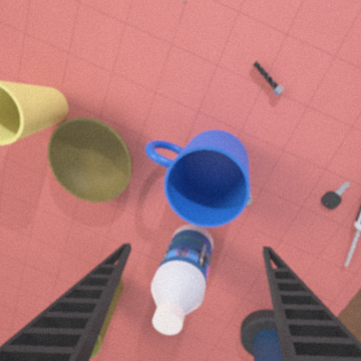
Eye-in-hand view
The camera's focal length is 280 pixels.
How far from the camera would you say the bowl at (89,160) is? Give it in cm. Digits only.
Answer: 39.8
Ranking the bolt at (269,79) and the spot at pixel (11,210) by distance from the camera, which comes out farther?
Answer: spot at pixel (11,210)
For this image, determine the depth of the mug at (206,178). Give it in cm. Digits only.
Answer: 37.0
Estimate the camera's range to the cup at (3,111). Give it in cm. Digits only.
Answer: 34.5
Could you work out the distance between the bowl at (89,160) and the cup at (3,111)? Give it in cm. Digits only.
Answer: 11.0
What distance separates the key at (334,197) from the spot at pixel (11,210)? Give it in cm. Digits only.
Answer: 47.7
